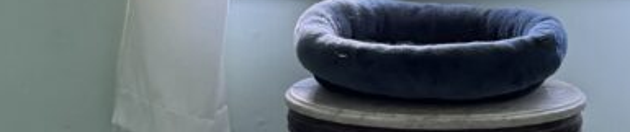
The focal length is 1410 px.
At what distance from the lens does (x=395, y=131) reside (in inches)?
62.1

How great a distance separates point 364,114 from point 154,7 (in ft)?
1.25

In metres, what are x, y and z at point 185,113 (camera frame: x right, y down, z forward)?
(-0.17, 0.06, 1.87)

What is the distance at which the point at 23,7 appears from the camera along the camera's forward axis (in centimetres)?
202

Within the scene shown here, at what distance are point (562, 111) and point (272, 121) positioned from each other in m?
0.55

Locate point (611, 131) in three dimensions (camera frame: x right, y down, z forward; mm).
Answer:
(422, 93, 1996)

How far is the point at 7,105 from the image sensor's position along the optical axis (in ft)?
6.81

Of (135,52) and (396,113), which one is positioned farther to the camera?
(135,52)

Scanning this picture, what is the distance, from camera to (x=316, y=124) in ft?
5.36

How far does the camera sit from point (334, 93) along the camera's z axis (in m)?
1.71

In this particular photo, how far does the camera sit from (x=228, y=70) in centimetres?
203

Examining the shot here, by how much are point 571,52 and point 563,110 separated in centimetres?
36

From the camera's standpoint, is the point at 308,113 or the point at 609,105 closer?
the point at 308,113

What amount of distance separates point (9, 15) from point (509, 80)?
782 mm

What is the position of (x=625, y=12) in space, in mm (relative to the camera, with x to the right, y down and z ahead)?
(429, -75, 1935)

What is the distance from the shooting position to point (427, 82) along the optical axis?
1586 mm

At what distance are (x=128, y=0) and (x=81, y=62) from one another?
18cm

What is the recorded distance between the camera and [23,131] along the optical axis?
208 cm

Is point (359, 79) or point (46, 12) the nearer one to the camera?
point (359, 79)

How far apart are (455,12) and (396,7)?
8cm

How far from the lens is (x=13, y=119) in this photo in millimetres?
2082
